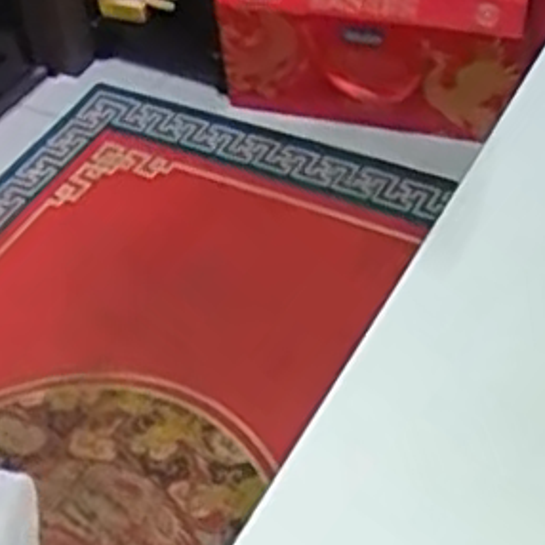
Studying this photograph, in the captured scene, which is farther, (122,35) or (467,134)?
(122,35)

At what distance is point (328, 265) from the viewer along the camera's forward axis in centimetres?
191.7

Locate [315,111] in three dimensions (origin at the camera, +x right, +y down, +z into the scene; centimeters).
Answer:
(7.9, -29.8, 202.0)

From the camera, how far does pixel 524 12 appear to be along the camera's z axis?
5.964 ft

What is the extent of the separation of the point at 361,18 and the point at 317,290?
0.475 m

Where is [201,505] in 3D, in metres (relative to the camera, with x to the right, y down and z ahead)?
(-0.096, 0.315, 1.536)

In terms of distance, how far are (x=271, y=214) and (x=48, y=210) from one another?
16.02 inches

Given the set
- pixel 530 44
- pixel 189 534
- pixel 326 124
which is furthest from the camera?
pixel 326 124

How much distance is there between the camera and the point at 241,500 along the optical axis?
153.0cm

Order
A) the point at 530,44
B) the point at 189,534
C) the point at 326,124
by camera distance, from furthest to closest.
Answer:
1. the point at 326,124
2. the point at 530,44
3. the point at 189,534

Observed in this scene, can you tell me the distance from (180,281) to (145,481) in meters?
0.479

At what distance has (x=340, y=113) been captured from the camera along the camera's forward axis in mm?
2001

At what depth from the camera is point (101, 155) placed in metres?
2.029

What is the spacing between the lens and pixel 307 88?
78.62 inches

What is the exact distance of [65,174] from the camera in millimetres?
2024

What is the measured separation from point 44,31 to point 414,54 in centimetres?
74.4

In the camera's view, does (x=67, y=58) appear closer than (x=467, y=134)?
No

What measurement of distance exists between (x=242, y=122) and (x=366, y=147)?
0.794 feet

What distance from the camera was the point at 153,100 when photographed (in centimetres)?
213.8

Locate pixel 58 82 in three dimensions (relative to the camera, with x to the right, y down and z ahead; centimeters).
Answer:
(-43.0, -38.0, 219.7)

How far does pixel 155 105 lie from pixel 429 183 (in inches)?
22.66

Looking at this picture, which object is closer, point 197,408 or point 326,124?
point 197,408

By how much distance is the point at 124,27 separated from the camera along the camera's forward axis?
2140 millimetres
